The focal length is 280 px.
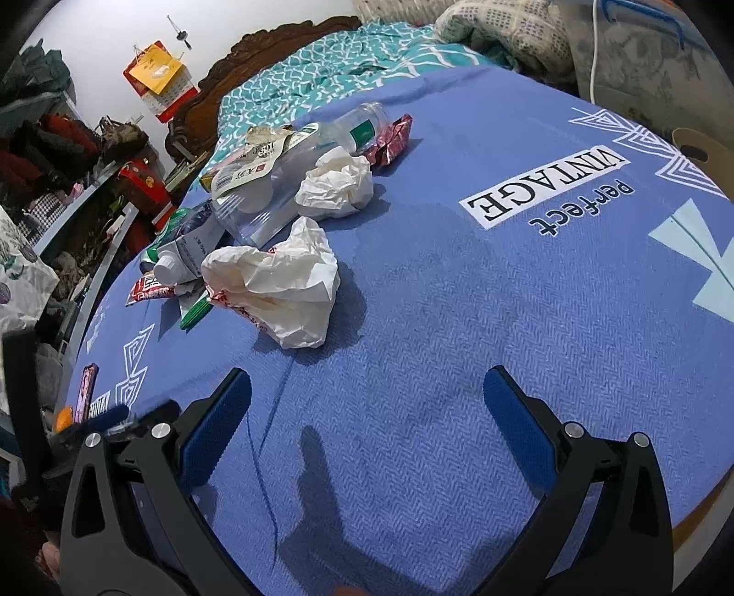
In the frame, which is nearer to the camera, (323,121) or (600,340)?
(600,340)

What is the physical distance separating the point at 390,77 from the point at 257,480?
708 millimetres

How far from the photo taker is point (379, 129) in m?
0.260

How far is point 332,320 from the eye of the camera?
167 mm

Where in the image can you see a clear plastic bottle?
(363,124)

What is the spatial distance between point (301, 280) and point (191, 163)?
214.8cm

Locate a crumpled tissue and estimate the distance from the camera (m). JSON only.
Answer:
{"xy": [335, 184], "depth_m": 0.198}

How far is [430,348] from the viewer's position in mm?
134

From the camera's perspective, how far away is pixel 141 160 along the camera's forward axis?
1408mm

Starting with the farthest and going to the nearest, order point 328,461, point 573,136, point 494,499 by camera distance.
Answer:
point 573,136, point 328,461, point 494,499

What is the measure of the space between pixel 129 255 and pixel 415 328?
78.23 inches

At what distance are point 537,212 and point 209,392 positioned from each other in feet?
0.837

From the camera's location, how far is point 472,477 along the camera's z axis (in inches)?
3.63

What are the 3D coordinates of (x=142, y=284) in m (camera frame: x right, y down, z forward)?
(-0.240, -0.011, 0.231)

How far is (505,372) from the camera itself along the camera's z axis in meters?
0.097

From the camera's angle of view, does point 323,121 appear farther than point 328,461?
Yes

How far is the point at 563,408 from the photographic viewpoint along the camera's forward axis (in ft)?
0.300

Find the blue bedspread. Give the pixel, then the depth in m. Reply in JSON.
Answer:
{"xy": [459, 284], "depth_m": 0.148}

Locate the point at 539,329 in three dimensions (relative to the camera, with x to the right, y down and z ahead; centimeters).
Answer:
(8.2, 1.7, 11.6)

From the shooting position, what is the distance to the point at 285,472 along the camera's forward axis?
0.121 meters
